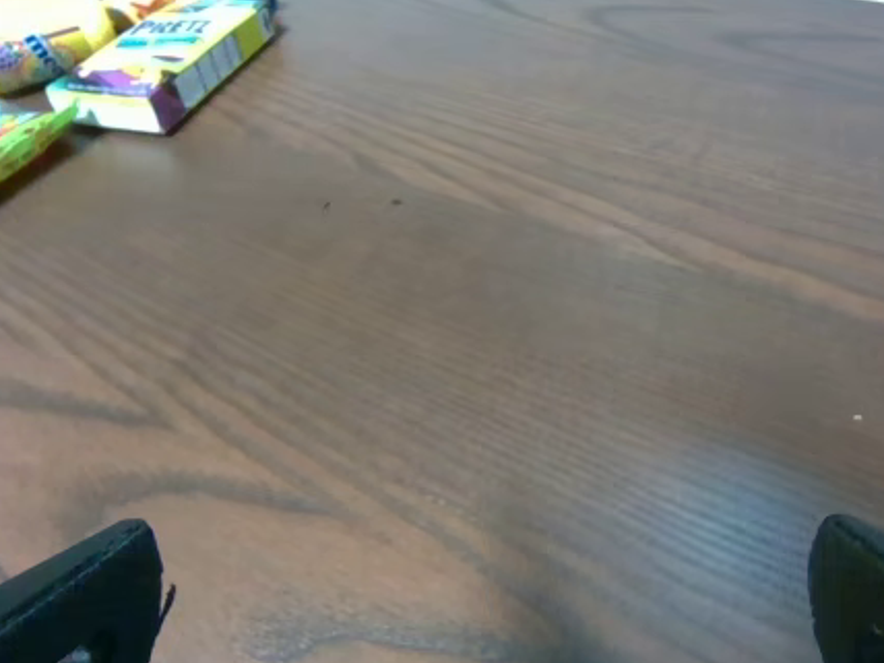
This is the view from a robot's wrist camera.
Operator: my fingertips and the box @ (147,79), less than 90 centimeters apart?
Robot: Yes.
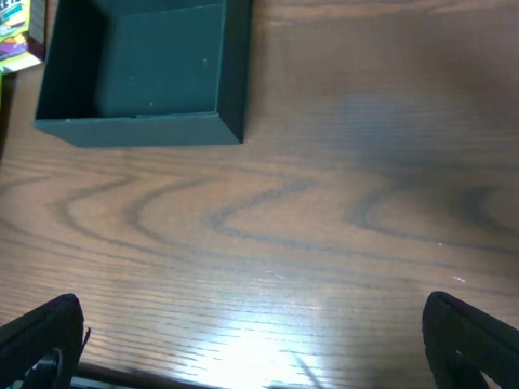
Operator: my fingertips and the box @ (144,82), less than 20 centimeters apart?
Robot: No.
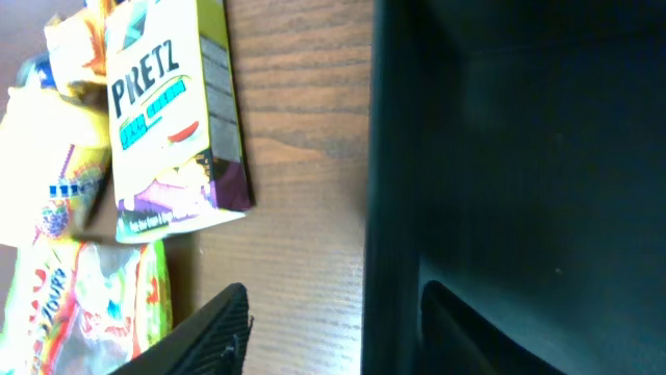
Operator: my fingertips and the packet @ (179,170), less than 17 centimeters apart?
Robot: Yes.
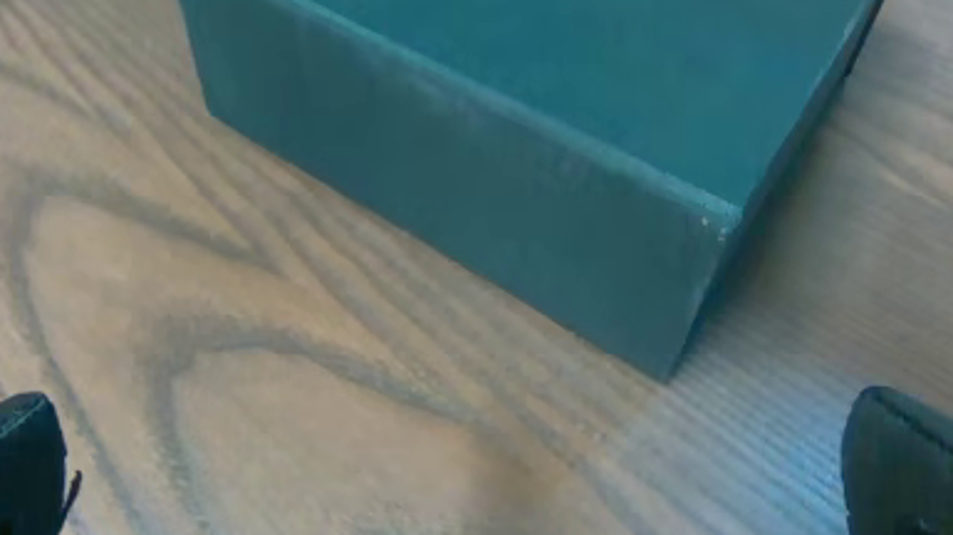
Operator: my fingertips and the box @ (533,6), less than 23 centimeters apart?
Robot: Yes.
